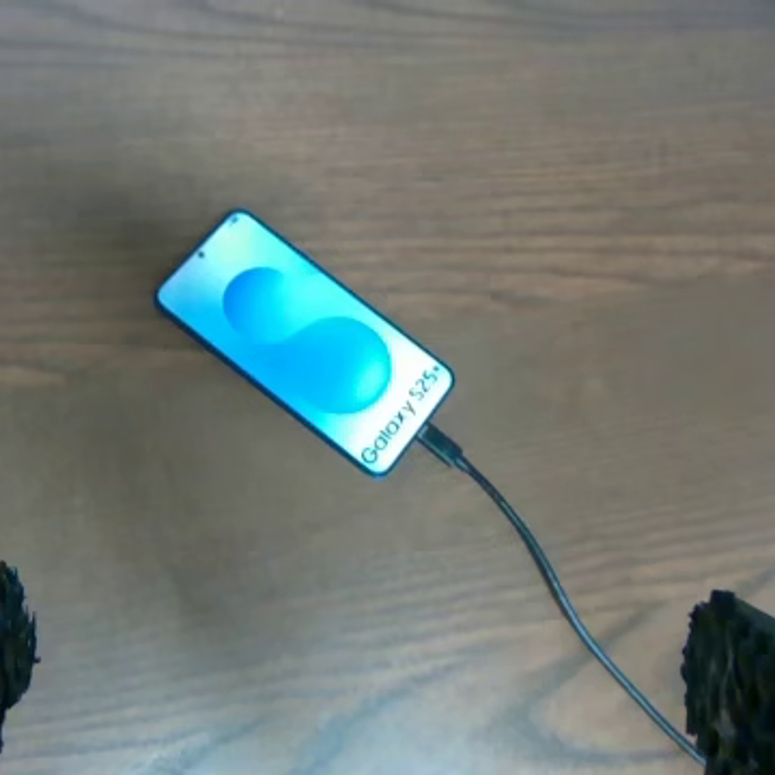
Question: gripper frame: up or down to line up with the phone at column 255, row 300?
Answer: down

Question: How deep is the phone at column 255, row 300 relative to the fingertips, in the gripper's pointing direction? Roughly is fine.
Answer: 29 centimeters

